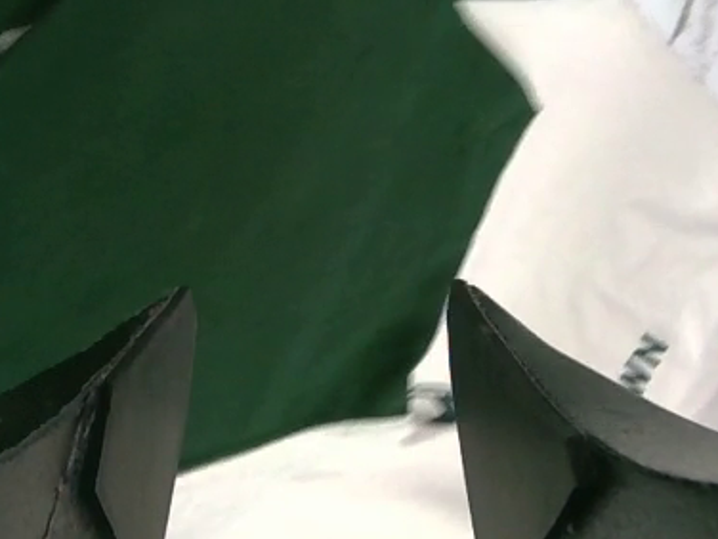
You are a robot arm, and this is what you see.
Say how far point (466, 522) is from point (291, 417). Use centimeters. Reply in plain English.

My estimate is 14.0 cm.

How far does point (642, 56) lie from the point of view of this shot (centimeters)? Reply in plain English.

That's 38.4 cm.

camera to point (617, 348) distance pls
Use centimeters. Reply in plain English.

Around 43.7 cm.

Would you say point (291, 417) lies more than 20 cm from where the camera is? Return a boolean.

True

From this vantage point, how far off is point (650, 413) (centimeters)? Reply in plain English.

Its depth is about 9.0 cm.

